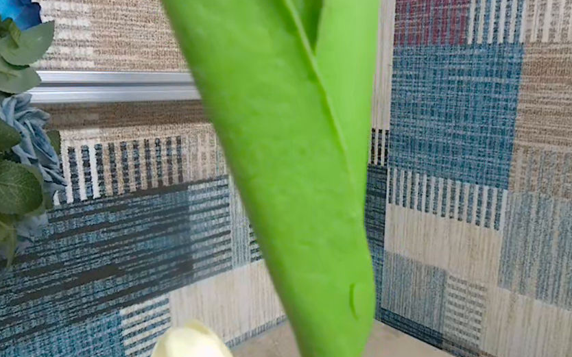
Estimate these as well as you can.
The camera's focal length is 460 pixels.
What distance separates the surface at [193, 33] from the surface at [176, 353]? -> About 4.3 inches.
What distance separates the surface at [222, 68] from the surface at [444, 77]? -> About 27.0 inches.
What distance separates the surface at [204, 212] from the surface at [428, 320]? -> About 16.8 inches.
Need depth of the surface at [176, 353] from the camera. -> About 5.9 inches.
